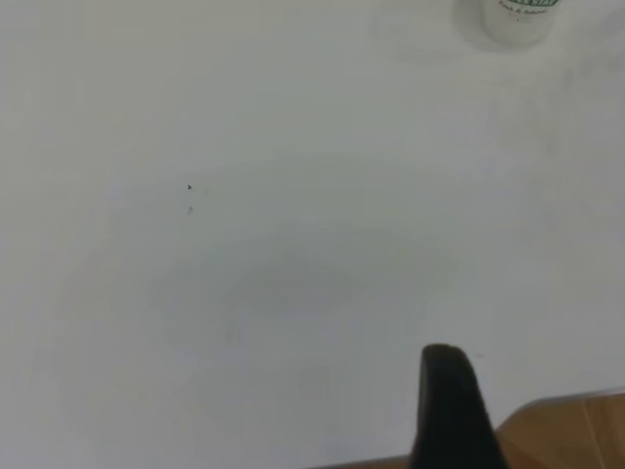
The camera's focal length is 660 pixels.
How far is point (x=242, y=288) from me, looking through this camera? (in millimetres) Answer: Approx. 515 mm
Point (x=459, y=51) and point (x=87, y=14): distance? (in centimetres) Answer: Approx. 35.2 cm
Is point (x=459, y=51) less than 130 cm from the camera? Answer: Yes
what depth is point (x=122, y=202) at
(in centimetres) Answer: Approx. 55.4 cm
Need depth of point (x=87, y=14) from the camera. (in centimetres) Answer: Approx. 64.7 cm
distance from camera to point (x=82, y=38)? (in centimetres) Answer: Approx. 63.4 cm
